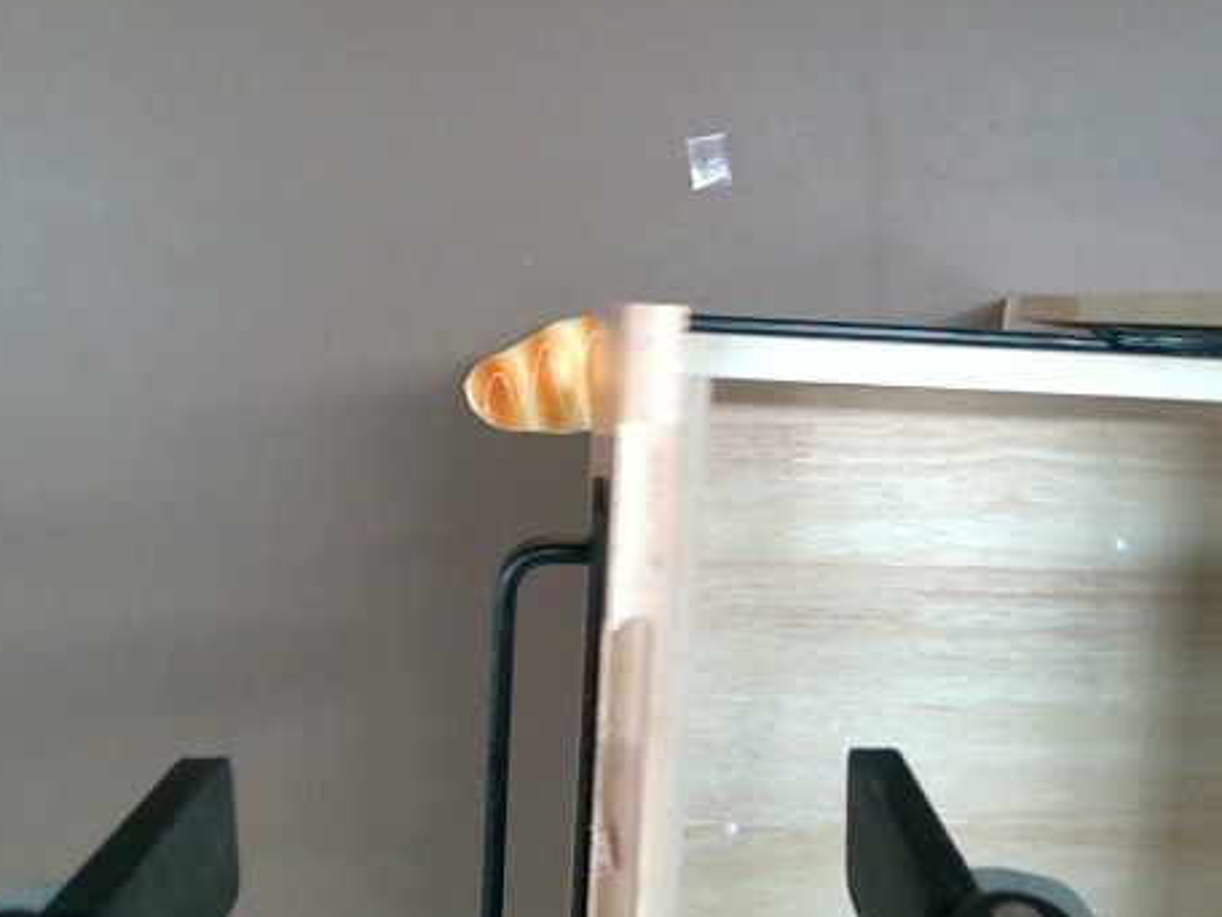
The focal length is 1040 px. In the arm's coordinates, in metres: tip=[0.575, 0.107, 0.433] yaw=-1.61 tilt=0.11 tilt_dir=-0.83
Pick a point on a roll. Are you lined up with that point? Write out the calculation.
Roll: pixel (537, 376)
Spot straight below the gripper: (526, 419)
Offset right in the picture ≈ 0.006 m
Offset up in the picture ≈ 0.024 m
Picture right, in the arm's axes = (cos(yaw), sin(yaw)) = (cos(-1.61), sin(-1.61)) = (-0.039, -0.999)
Picture up, in the arm's axes = (-sin(yaw), cos(yaw)) = (0.999, -0.039)
Move = offset right * picture right + offset up * picture up = 0.006 * (-0.039, -0.999) + 0.024 * (0.999, -0.039) = (0.024, -0.007) m
Target = tip + move = (0.575, 0.107) + (0.024, -0.007) = (0.599, 0.100) m
Distance to move = sqrt(0.024^2 + (-0.007)^2) = 0.025 m
Lined up (within 0.02 m)? 0.025 >= 0.02, so no
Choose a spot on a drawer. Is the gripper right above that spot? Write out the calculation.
Drawer: pixel (979, 644)
Spot straight below the gripper: (526, 419)
Offset right in the picture ≈ 0.173 m
Offset up in the picture ≈ -0.069 m
Picture right, in the arm's axes = (cos(yaw), sin(yaw)) = (cos(-1.61), sin(-1.61)) = (-0.039, -0.999)
Picture up, in the arm's axes = (-sin(yaw), cos(yaw)) = (0.999, -0.039)
Move = offset right * picture right + offset up * picture up = 0.173 * (-0.039, -0.999) + (-0.069) * (0.999, -0.039) = (-0.076, -0.170) m
Target = tip + move = (0.575, 0.107) + (-0.076, -0.170) = (0.499, -0.063) m
Distance to move = sqrt((-0.076)^2 + (-0.170)^2) = 0.186 m
Lined up (within 0.02 m)? 0.186 >= 0.02, so no
